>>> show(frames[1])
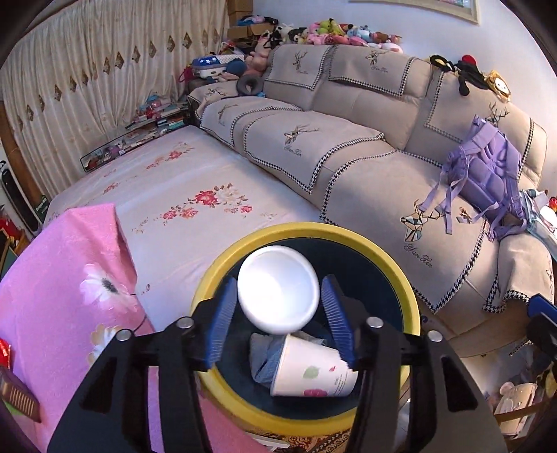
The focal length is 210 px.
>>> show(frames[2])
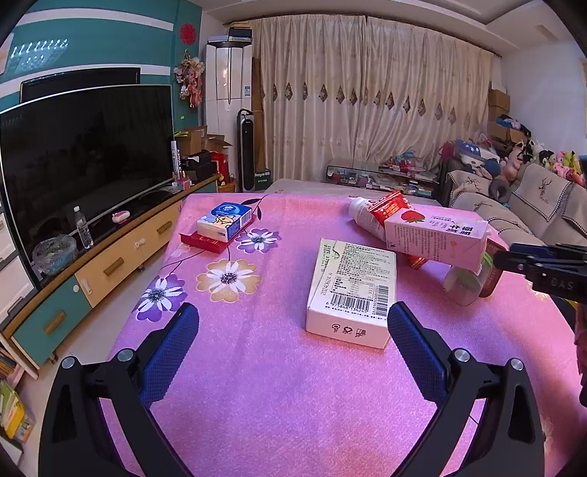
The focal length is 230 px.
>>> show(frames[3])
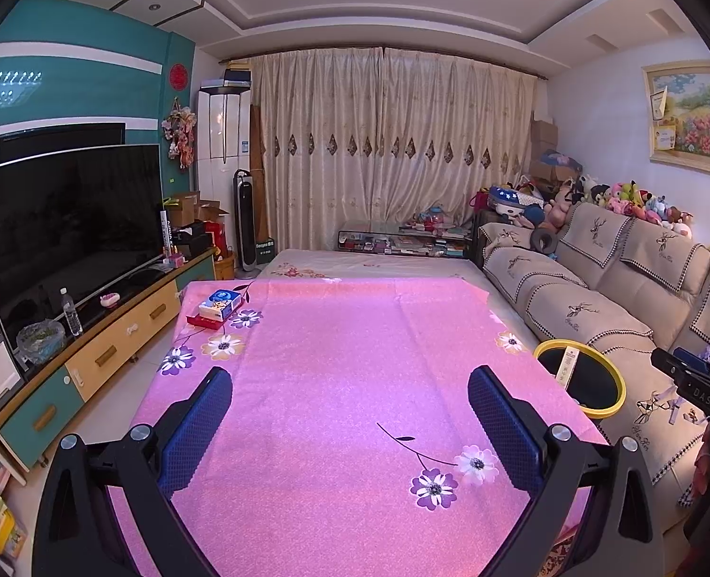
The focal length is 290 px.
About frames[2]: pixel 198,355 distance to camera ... 15.9 cm
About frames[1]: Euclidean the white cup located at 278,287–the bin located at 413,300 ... 14.0 cm
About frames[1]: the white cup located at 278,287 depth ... 20.1 cm
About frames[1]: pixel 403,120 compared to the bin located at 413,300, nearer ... The bin located at 413,300
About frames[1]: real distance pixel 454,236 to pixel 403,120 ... 72.3 cm
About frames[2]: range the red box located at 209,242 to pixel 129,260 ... 123.8 cm
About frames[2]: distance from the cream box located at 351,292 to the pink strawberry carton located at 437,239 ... 10.9 cm
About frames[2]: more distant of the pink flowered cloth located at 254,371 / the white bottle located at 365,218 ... The white bottle
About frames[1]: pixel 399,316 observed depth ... 18.5 cm
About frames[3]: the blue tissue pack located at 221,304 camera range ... 47.8 cm
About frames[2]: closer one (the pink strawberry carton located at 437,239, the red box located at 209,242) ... The pink strawberry carton
